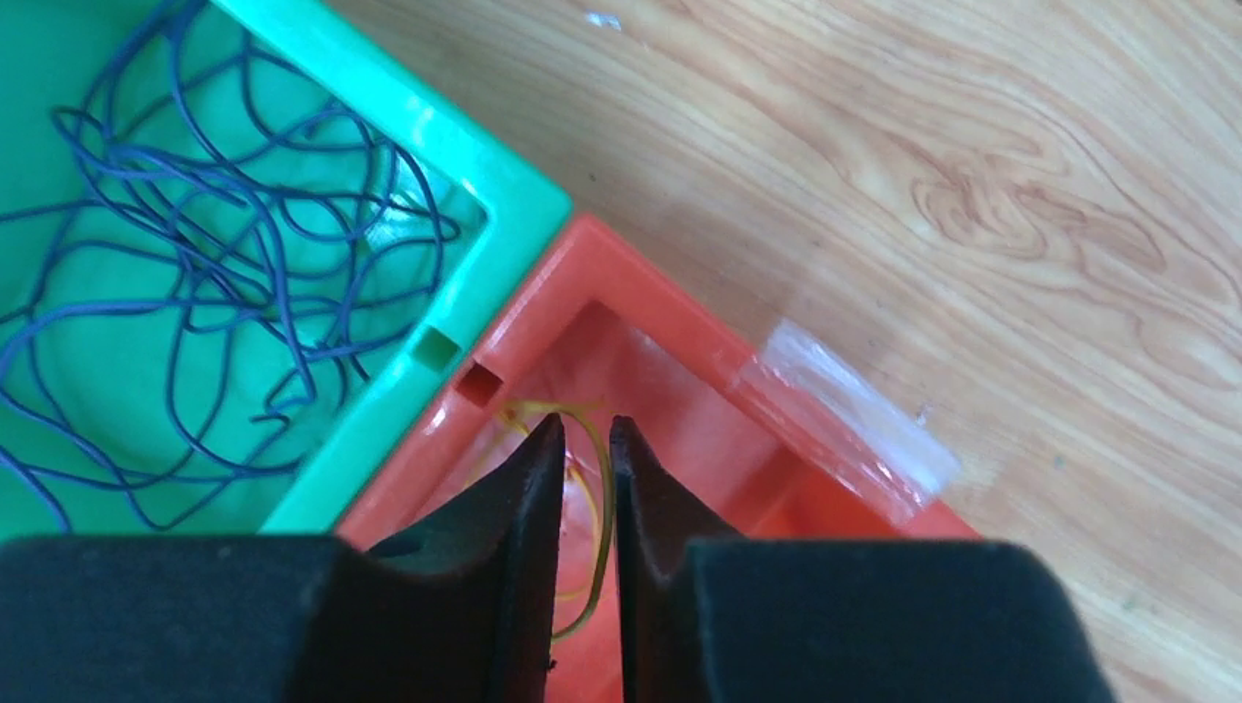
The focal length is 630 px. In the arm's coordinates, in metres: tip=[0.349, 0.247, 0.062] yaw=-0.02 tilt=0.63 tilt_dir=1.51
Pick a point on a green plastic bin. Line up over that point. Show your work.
Green plastic bin: pixel (62, 35)
Going straight down, the gripper lands at: (592, 379)
Gap right in the picture ~ -0.115 m
Gap up in the picture ~ 0.088 m
Picture right, in the arm's axes = (cos(yaw), sin(yaw)) = (cos(-0.02), sin(-0.02)) = (1.000, -0.020)
Picture up, in the arm's axes = (-sin(yaw), cos(yaw)) = (0.020, 1.000)
Move = gap right * picture right + gap up * picture up = -0.115 * (1.000, -0.020) + 0.088 * (0.020, 1.000) = (-0.113, 0.090) m
New position = tip + move = (0.349, 0.247) + (-0.113, 0.090) = (0.236, 0.337) m
Distance to move = sqrt((-0.113)**2 + 0.090**2) = 0.144 m
Lined up before moving (within 0.02 m)? 0.144 >= 0.02, so no
